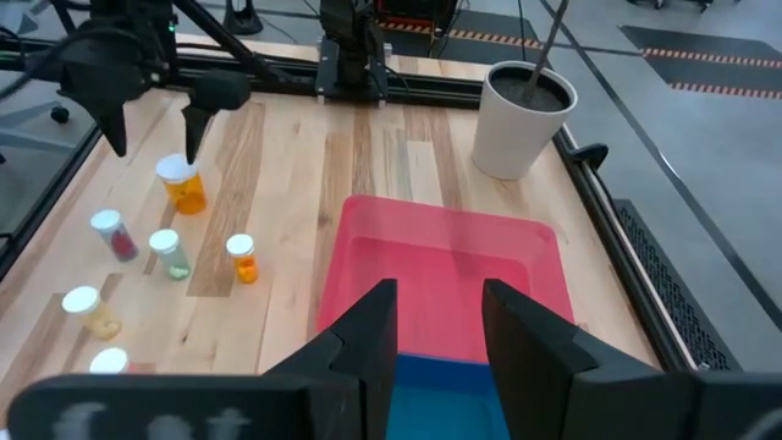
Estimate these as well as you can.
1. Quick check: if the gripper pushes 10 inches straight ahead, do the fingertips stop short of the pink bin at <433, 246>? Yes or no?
Yes.
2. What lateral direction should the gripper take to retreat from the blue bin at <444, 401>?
Left.
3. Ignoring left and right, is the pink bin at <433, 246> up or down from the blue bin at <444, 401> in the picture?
Up.
